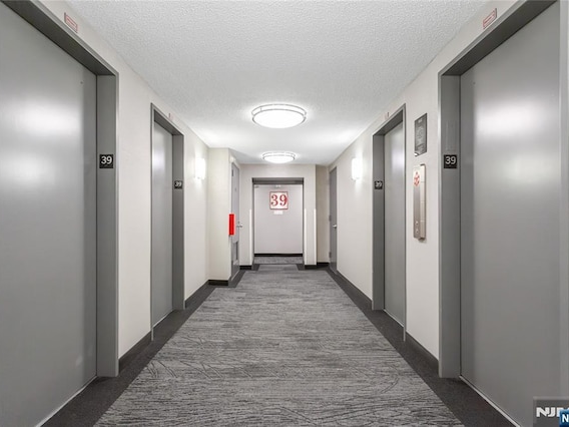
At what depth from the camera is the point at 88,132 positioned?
99.0 inches

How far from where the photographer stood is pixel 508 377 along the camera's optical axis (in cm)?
210

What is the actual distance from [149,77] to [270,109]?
4.43 ft

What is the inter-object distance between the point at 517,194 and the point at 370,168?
2.78m

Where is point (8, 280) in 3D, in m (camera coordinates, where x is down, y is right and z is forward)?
(0.36, -1.47, 1.73)

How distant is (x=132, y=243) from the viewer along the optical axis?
2.94 meters

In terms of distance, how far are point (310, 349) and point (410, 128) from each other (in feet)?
7.86

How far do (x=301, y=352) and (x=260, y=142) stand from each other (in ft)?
12.4

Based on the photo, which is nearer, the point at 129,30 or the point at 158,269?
the point at 129,30

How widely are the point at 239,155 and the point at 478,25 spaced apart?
542 centimetres

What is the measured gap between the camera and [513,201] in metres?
2.07

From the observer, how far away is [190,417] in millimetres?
2087

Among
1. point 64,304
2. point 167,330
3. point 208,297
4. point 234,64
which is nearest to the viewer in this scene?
point 64,304

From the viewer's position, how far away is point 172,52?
2.65 m

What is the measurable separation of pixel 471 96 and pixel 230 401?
2.82 meters

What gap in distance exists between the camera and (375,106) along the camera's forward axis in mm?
3985

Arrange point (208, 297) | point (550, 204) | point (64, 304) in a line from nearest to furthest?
point (550, 204)
point (64, 304)
point (208, 297)

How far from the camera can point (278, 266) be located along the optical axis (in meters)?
9.16

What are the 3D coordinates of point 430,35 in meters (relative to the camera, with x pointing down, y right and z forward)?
(-1.31, 1.07, 2.48)

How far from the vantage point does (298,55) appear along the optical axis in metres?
2.72

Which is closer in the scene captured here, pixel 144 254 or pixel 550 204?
pixel 550 204

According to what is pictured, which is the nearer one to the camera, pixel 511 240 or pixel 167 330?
pixel 511 240

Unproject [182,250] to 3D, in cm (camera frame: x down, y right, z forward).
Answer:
(50, -139, 449)
